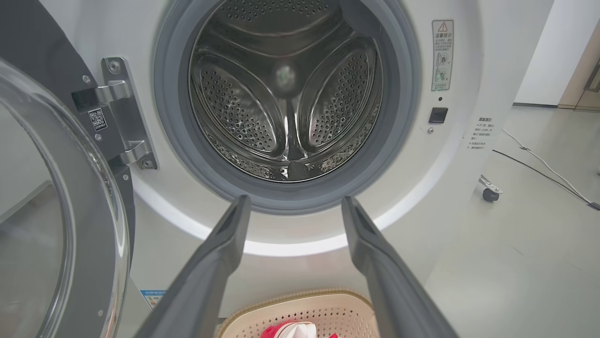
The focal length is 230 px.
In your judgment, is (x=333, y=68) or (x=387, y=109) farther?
(x=333, y=68)

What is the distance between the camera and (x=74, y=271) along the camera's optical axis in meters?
0.18

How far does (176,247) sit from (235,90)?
1.460 ft

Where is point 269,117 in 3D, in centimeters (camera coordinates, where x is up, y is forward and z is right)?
(18.8, 65.4, -8.7)

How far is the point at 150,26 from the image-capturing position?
0.23 m

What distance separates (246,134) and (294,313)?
1.610ft

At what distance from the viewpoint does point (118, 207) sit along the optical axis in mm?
161

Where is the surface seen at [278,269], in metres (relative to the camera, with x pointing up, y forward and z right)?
(-0.153, 0.405, -0.038)

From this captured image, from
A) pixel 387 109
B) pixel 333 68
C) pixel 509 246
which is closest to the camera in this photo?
pixel 387 109

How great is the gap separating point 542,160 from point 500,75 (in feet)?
5.25

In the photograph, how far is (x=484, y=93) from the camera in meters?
0.27

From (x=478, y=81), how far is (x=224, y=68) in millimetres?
564

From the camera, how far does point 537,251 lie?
704mm

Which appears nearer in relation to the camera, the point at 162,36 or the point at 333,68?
the point at 162,36

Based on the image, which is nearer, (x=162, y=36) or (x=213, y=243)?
(x=213, y=243)

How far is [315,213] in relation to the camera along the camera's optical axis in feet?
1.22

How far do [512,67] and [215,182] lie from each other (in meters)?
0.40

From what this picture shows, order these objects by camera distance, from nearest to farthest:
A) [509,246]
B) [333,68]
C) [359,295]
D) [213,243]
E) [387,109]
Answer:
[213,243]
[387,109]
[359,295]
[333,68]
[509,246]

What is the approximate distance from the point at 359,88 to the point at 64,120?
585mm

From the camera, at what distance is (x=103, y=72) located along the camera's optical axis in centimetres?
24.0

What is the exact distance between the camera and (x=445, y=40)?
252 millimetres

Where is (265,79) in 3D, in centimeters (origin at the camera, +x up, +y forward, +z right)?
(27.6, 60.3, -9.3)

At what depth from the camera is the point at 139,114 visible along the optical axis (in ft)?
0.88
